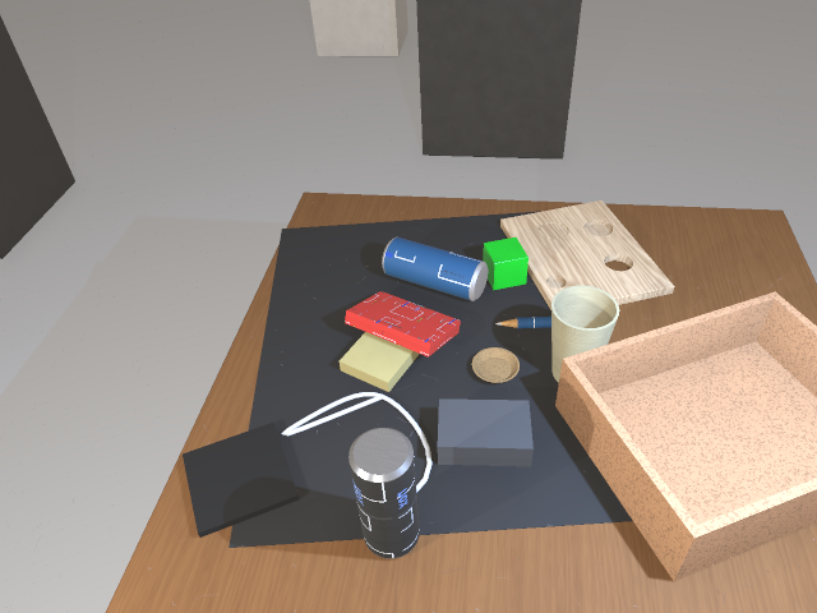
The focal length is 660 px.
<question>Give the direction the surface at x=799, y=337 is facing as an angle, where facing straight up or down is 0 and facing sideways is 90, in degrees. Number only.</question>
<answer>90</answer>
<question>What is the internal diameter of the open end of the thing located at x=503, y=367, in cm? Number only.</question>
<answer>5.0</answer>
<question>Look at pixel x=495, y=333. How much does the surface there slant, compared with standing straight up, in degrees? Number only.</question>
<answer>90</answer>
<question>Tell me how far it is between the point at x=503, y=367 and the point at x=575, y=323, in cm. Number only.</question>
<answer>9.6</answer>
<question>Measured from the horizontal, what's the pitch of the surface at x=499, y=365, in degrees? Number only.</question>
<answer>1</answer>
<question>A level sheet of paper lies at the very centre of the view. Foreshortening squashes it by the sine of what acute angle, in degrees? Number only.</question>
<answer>43</answer>
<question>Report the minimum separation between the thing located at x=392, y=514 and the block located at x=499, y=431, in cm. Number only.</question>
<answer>6.2</answer>
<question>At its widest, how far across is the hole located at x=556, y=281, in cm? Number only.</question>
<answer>2.5</answer>
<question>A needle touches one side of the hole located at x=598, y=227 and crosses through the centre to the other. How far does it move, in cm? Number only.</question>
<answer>4.0</answer>
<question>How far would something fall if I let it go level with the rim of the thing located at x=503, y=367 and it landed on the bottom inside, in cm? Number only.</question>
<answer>0.8</answer>
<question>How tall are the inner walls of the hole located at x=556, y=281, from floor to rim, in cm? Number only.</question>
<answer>0.8</answer>
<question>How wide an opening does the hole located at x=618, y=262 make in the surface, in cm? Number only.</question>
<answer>3.8</answer>
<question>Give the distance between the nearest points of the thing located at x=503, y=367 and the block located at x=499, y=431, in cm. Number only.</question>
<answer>4.2</answer>
